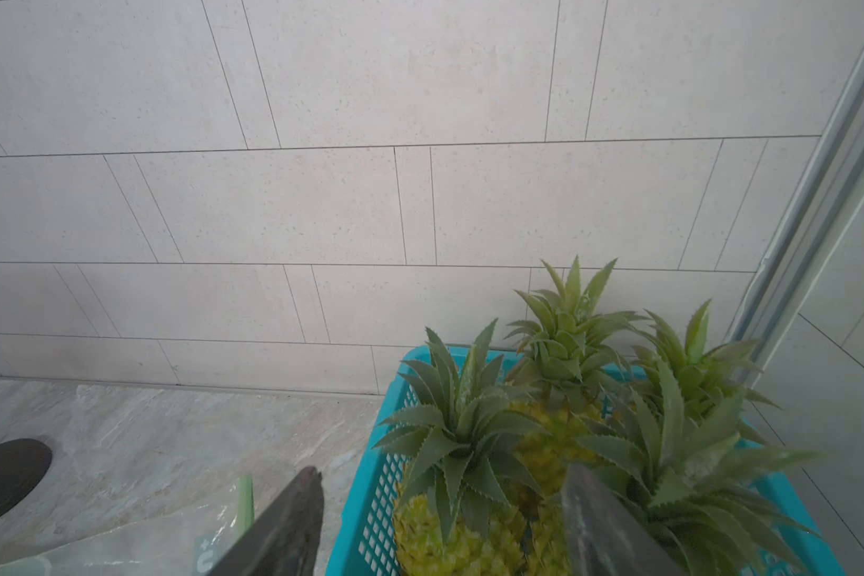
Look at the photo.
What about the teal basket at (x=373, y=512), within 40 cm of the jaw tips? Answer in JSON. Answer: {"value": true}
